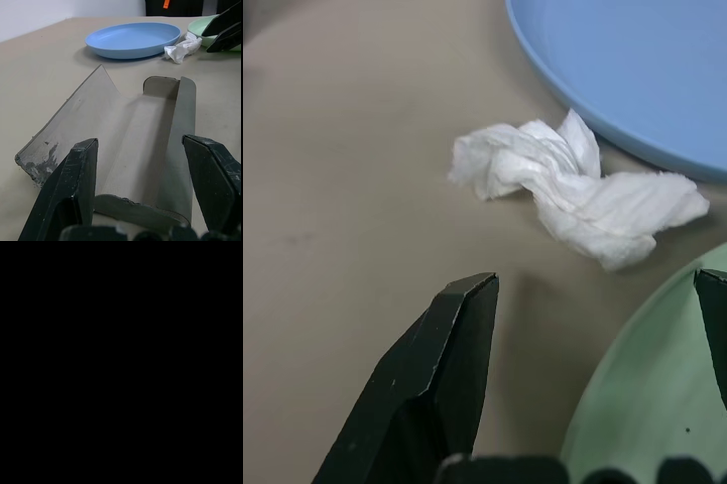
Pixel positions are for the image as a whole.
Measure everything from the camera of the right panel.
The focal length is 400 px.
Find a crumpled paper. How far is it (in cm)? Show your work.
Location: (572, 196)
Endpoints: (481, 128), (661, 230)
Size in pixels = sqrt((661 - 481)^2 + (230 - 128)^2) = 207 px
True size: about 6.0 cm
Depth = focal length * true size / size in pixels = 400 * 6.0 / 207 = 11.6 cm
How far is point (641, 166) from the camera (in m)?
0.146
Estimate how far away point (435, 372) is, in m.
0.064
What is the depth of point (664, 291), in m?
0.121
